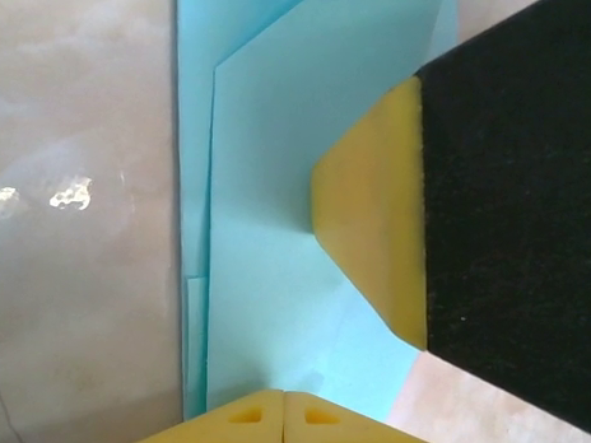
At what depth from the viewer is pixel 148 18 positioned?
0.085 m

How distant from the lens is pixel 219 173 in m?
0.095

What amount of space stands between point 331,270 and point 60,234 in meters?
0.059

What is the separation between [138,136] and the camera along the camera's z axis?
0.275 feet

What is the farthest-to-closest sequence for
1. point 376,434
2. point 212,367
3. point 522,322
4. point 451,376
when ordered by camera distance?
1. point 451,376
2. point 212,367
3. point 376,434
4. point 522,322

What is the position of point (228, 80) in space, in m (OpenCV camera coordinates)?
(-0.013, -0.027, 0.095)

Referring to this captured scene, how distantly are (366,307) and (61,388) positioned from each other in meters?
0.072

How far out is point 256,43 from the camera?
99 mm

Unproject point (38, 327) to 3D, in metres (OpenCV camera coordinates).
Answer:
(-0.039, 0.016, 0.073)

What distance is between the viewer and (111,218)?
8.1 centimetres

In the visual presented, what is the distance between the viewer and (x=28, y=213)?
7.2cm

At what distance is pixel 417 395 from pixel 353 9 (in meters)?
0.102

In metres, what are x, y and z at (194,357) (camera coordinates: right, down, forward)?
(-0.019, 0.025, 0.091)

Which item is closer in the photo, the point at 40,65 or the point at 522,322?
the point at 522,322

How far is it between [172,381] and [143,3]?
6.6 centimetres

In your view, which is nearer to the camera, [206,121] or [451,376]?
[206,121]

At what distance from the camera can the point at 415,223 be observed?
58 millimetres

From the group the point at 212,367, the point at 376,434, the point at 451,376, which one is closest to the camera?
the point at 376,434

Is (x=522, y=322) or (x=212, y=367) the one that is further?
(x=212, y=367)

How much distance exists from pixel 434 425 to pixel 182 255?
0.322 ft

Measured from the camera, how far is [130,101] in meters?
0.083

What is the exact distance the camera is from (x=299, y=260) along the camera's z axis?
108 millimetres

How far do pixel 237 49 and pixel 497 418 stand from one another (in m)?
0.148
